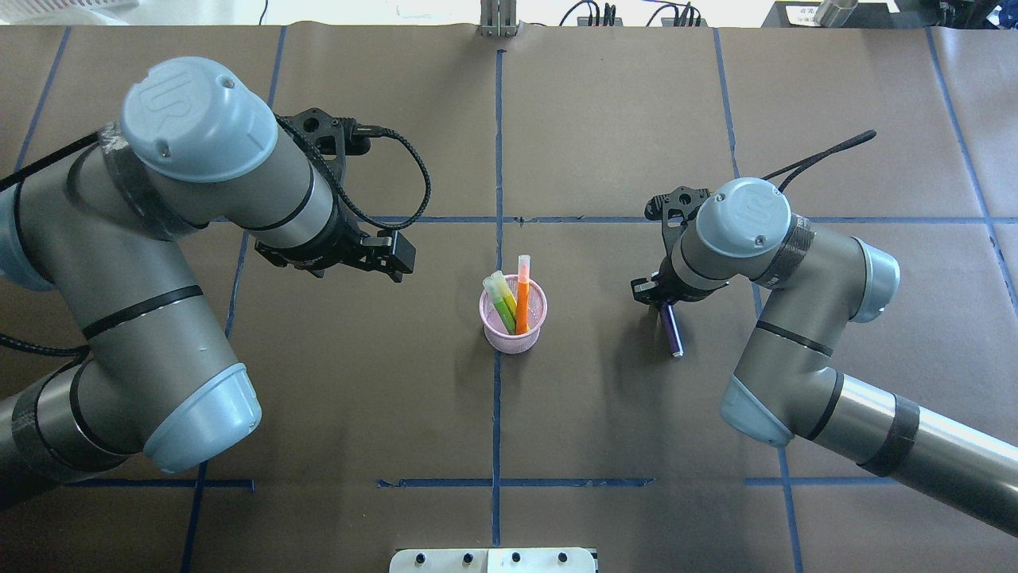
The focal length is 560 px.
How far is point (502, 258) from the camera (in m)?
0.87
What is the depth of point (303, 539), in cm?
73.1
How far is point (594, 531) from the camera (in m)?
0.74
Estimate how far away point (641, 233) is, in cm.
89.3
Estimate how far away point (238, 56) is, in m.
1.01
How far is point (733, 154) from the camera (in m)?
0.94
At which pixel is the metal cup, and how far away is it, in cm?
(831, 13), 107.5 cm
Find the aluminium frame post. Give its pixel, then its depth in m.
(498, 17), 0.992 m
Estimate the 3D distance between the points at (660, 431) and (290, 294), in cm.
58.5
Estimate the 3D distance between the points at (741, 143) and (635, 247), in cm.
27.3
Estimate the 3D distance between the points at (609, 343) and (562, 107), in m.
0.43
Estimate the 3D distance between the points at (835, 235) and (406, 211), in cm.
60.7
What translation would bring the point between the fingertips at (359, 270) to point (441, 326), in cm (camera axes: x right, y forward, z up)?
6.8, 19.9, -7.8
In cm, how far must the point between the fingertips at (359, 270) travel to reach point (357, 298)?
22.9
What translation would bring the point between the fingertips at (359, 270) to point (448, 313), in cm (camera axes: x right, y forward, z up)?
7.7, 20.9, -5.8
